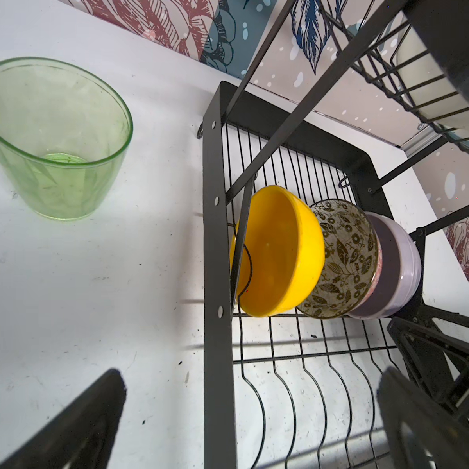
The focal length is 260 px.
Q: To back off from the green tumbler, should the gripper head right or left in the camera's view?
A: Right
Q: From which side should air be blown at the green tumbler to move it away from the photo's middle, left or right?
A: Right
